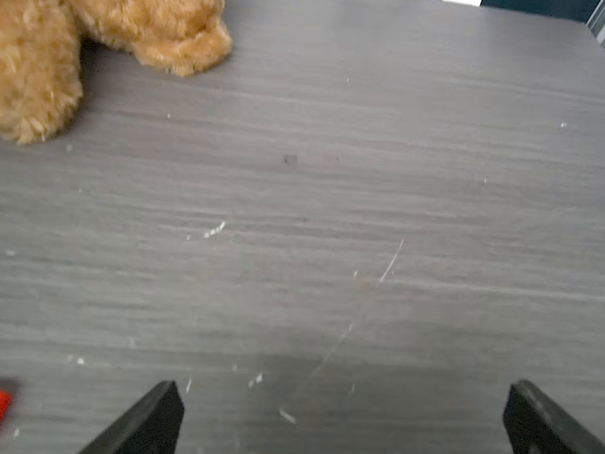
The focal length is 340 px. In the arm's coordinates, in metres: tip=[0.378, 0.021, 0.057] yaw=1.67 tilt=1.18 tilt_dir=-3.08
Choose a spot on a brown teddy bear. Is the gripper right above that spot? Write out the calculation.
Brown teddy bear: at (41, 2)
Where the gripper would land: (341, 428)
Error right in the image ≈ -0.182 m
Error up in the image ≈ 0.181 m
Image right, in the arm's axes = (cos(yaw), sin(yaw)) = (cos(1.67), sin(1.67)) = (-0.099, 0.995)
Image up, in the arm's axes = (-sin(yaw), cos(yaw)) = (-0.995, -0.099)
Move = error right * image right + error up * image up = -0.182 * (-0.099, 0.995) + 0.181 * (-0.995, -0.099) = (-0.162, -0.199) m
Target = tip + move = (0.378, 0.021) + (-0.162, -0.199) = (0.216, -0.178) m
Length of the move = sqrt((-0.162)^2 + (-0.199)^2) = 0.257 m
Lined up (within 0.02 m)? 0.257 >= 0.02, so no
